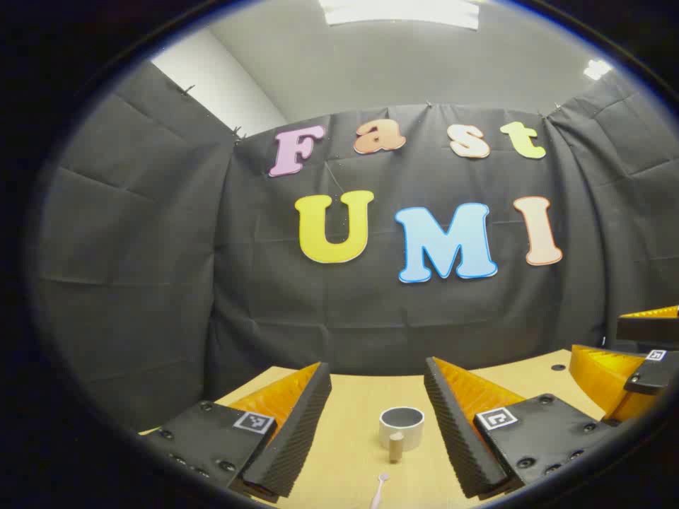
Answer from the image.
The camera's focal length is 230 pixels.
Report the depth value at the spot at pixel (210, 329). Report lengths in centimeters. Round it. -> around 89cm
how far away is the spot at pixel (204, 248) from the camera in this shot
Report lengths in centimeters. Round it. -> around 92cm
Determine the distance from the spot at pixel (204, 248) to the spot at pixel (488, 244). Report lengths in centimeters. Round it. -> around 118cm
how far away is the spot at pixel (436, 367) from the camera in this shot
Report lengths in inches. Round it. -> around 4in
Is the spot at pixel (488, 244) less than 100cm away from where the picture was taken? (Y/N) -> Y
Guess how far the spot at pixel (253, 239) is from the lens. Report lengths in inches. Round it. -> around 36in
